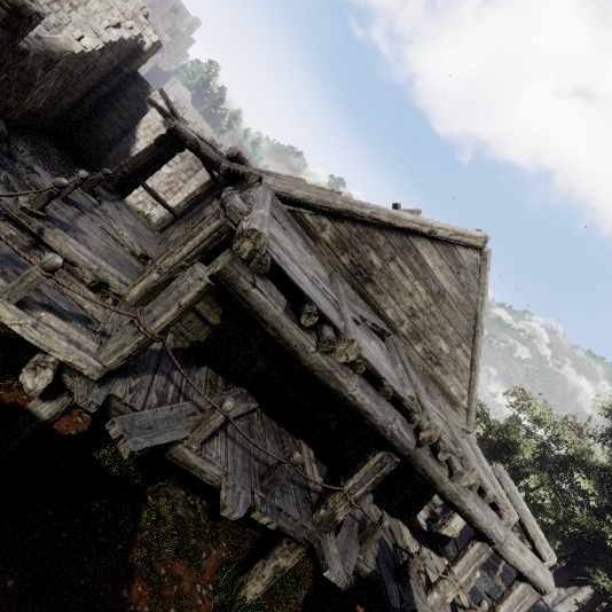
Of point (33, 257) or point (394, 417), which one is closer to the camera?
point (33, 257)

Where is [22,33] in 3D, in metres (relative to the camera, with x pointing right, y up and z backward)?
(-8.43, 8.11, -10.12)

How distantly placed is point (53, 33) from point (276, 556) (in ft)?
77.5

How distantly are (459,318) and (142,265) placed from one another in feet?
24.4

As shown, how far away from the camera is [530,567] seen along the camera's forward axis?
9.00 m

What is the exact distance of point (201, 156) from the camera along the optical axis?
33.3 ft

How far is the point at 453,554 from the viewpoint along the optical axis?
22.2 m

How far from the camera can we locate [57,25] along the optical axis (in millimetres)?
16723

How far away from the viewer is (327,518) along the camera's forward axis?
6.49m

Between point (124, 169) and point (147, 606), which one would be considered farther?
point (124, 169)

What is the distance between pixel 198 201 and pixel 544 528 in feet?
59.4

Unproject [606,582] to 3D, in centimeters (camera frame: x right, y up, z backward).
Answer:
(973, -891, -1285)

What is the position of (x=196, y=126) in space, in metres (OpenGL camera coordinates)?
(-19.82, 32.64, -63.85)

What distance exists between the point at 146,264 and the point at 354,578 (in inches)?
303

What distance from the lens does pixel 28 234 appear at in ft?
18.2

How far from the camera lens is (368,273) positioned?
801 cm

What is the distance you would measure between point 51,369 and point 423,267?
7.06 m

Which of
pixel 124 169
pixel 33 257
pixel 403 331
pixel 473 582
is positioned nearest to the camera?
pixel 33 257

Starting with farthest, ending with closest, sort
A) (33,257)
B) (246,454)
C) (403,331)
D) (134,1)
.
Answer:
(134,1) > (403,331) > (246,454) > (33,257)

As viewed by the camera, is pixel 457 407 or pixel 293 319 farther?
pixel 457 407

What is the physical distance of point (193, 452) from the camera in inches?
204

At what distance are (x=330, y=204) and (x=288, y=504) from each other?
17.6 feet

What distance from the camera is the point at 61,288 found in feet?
17.5
